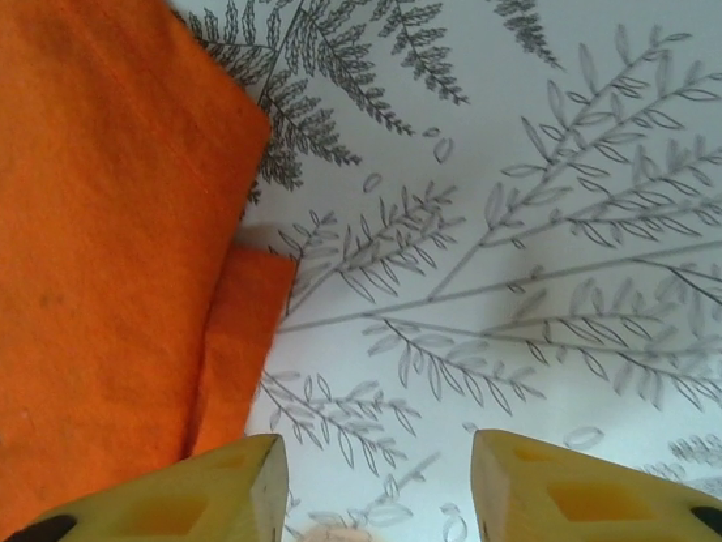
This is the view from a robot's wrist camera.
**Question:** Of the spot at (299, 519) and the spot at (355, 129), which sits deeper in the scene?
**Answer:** spot at (299, 519)

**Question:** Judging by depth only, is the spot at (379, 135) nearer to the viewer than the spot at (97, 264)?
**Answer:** yes

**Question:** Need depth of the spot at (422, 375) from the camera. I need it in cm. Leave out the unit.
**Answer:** 11.6

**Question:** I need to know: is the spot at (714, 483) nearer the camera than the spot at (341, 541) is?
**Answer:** yes

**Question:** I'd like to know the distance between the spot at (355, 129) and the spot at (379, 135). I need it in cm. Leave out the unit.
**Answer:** 0.5

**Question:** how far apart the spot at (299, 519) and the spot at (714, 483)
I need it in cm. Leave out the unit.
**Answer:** 9.7

